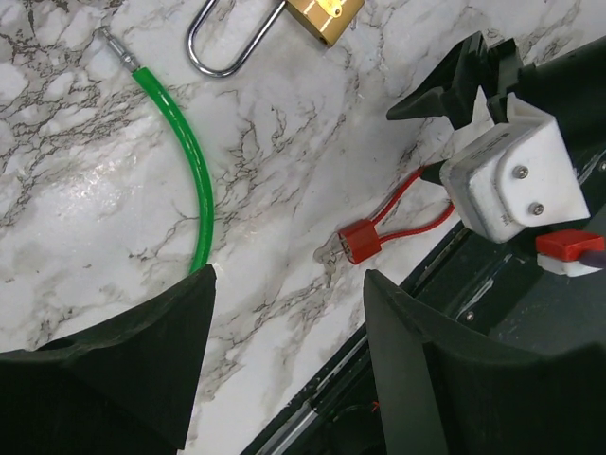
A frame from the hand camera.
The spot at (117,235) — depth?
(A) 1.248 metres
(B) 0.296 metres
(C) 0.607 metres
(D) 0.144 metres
B
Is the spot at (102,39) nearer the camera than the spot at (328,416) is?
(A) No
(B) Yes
B
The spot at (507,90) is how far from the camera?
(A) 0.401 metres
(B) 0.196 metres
B
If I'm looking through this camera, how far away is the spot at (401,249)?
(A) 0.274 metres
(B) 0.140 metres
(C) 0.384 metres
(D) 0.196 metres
C
